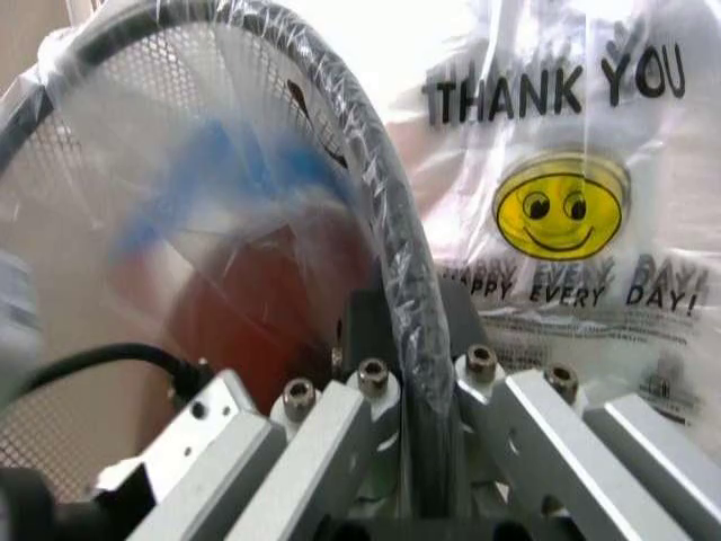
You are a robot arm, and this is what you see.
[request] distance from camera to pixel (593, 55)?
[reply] 30.9 centimetres
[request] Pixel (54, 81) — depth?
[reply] 15.1 centimetres
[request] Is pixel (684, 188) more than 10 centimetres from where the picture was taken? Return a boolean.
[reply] True
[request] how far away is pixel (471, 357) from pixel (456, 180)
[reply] 30.4 centimetres
